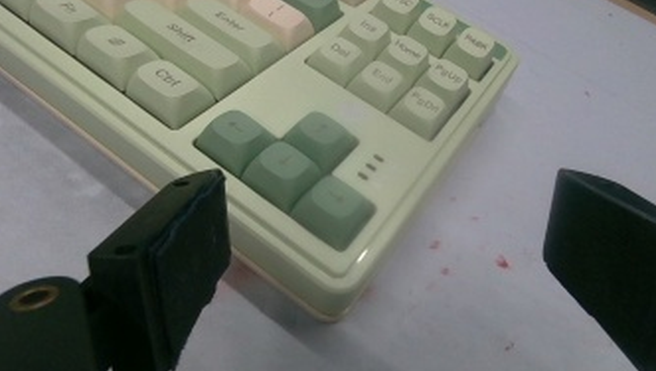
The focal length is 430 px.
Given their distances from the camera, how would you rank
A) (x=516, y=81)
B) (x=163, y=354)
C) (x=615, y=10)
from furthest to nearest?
(x=615, y=10) > (x=516, y=81) > (x=163, y=354)

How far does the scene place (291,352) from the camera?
126mm

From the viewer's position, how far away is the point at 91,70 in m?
0.148

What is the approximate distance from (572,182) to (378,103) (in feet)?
0.280

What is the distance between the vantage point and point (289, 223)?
0.408 ft

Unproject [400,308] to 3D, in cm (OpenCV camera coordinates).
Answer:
(2.4, 4.1, 14.2)

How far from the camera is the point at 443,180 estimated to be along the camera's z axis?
181mm

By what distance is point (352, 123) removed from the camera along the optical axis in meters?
0.153

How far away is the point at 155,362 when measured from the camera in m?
0.068

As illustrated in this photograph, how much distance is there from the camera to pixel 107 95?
5.52 inches

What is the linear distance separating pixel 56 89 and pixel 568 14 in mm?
335

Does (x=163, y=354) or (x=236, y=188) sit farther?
(x=236, y=188)

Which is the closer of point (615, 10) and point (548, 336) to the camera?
point (548, 336)

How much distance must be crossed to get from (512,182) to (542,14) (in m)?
0.184

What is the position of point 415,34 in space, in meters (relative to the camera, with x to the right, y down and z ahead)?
(0.038, -0.066, 0.184)

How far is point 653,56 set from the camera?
1.004 feet

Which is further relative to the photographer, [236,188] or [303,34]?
[303,34]

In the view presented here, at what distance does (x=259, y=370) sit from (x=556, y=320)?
106mm

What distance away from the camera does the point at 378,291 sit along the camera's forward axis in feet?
0.470

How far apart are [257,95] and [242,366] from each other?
3.44 inches

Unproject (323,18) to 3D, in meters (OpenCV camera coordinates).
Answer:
(-0.002, -0.069, 0.178)

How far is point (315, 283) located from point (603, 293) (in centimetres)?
7.0

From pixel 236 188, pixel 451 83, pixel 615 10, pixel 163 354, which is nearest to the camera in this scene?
pixel 163 354
